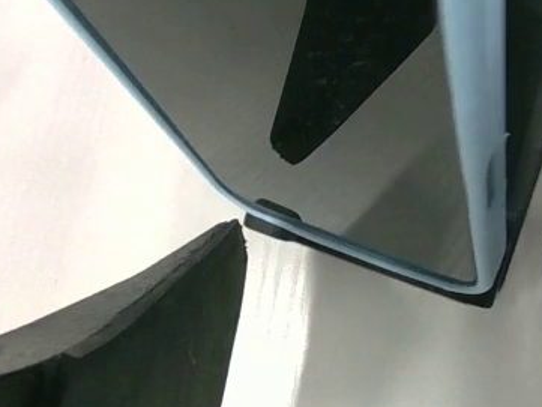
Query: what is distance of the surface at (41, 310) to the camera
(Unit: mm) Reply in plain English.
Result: 209 mm.
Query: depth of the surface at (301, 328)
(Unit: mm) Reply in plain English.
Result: Estimated at 183 mm.
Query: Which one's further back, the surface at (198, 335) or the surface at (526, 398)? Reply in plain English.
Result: The surface at (526, 398) is further away.
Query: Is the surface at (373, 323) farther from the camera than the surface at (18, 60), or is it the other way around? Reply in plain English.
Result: The surface at (18, 60) is the more distant one.
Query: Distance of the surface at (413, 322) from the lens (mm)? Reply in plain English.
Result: Close to 173 mm.
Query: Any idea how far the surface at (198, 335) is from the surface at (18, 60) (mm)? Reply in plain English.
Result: approx 146 mm
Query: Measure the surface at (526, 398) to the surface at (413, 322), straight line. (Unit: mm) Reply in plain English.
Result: Around 35 mm, point to point.
